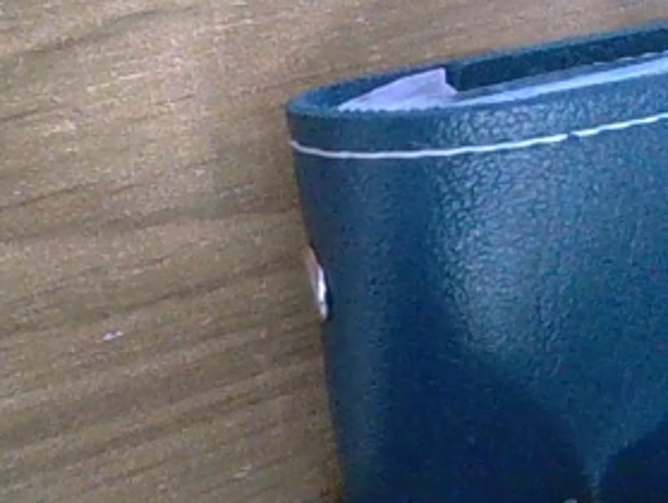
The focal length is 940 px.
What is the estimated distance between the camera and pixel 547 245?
0.08m

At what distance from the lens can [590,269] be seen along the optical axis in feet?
0.26

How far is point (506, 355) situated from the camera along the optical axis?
79 mm

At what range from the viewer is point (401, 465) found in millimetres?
83

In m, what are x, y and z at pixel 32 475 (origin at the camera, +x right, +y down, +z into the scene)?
(-0.026, 0.019, 0.084)

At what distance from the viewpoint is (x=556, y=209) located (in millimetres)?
76

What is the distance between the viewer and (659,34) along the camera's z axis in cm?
9.1

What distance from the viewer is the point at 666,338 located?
8.5 cm

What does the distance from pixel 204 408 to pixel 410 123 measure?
0.113ft

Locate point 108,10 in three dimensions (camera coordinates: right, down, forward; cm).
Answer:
(-1.8, -1.9, 7.6)

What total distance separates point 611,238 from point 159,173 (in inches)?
1.53

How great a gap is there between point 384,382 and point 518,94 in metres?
0.03

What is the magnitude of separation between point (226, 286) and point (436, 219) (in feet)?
0.07

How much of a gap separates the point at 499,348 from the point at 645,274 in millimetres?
15

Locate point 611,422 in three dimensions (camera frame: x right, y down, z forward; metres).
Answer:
(0.026, 0.016, 0.086)

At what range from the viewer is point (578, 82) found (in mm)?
76

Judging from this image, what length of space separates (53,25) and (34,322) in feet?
0.08

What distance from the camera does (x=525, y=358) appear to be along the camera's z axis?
80 millimetres
